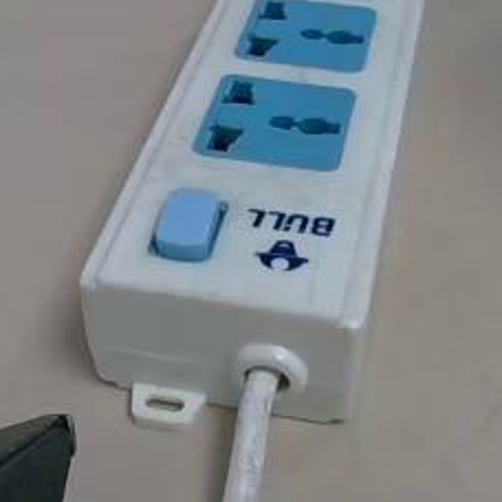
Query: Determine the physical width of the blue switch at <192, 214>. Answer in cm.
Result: 1.2
